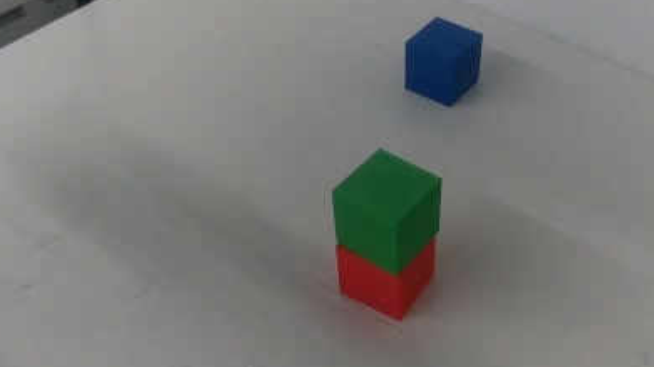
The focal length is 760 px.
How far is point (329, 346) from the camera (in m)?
0.506
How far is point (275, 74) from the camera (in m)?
0.715
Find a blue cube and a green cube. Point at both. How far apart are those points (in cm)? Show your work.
Blue cube: at (445, 46), depth ≈ 65.7 cm
Green cube: at (388, 196), depth ≈ 46.5 cm
Gap across the image ≈ 15.0 cm
Depth gap = 65.7 - 46.5 = 19.2 cm
Distance = √(gap across the image² + depth gap²) = √(15.0² + 19.2²) = 24.4 cm
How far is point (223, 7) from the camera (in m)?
0.799
